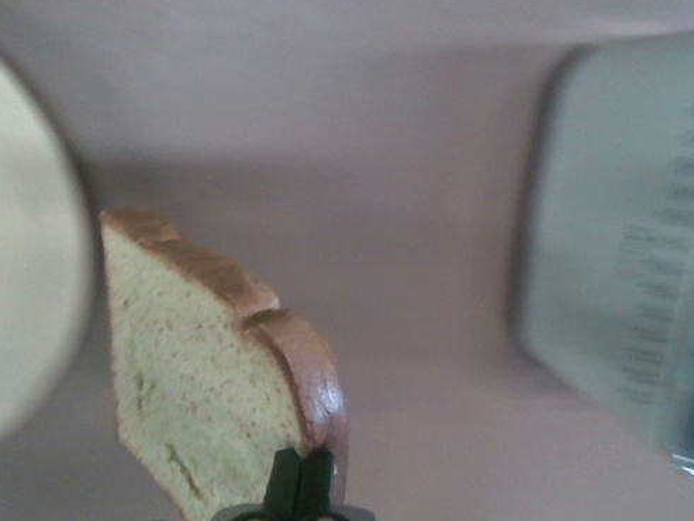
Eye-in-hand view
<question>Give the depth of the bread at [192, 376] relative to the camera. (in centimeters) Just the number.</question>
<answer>18.0</answer>
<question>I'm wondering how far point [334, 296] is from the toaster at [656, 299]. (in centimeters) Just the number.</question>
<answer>21.3</answer>
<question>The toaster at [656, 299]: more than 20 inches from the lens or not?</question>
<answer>Nope.</answer>
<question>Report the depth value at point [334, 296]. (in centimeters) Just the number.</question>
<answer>41.0</answer>
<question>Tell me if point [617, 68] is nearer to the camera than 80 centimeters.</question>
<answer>Yep.</answer>
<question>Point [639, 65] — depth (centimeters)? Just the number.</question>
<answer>30.8</answer>
